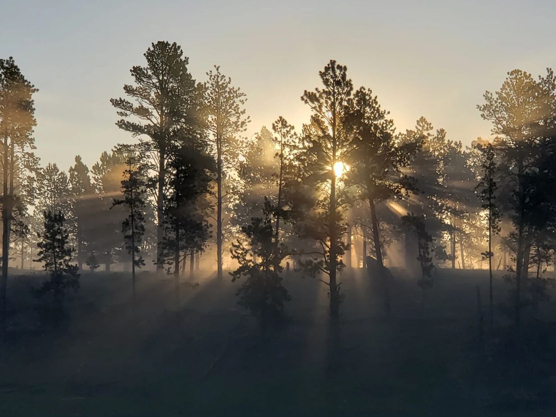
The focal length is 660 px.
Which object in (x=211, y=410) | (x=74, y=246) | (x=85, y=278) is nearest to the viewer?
(x=211, y=410)

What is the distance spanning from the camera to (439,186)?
60123mm

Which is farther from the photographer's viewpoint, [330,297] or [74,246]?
[74,246]

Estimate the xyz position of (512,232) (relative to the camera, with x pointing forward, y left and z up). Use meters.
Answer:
(42.37, -15.33, -1.58)

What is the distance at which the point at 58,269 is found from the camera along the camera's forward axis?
143ft

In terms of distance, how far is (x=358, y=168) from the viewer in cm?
3917

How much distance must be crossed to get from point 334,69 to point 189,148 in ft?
41.7

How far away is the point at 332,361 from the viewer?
1480 inches

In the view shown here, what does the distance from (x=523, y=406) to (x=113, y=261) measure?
2115 inches

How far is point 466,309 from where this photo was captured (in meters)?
44.8

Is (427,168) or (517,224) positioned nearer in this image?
(517,224)

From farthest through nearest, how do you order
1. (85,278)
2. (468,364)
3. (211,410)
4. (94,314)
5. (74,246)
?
(74,246)
(85,278)
(94,314)
(468,364)
(211,410)

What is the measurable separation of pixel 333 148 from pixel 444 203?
27.1 m

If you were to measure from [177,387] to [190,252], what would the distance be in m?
13.5

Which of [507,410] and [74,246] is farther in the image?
[74,246]

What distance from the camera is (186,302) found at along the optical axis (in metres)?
47.5

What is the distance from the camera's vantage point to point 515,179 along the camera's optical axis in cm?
4770

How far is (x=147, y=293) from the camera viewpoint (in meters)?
48.8

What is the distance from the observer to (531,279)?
43.0 meters

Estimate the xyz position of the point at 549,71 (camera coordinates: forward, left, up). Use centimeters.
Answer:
(4653, -1960, 987)

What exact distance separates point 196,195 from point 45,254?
409 inches

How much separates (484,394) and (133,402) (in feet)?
57.9

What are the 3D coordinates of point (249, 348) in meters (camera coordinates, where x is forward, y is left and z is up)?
(40.17, 1.70, -8.46)
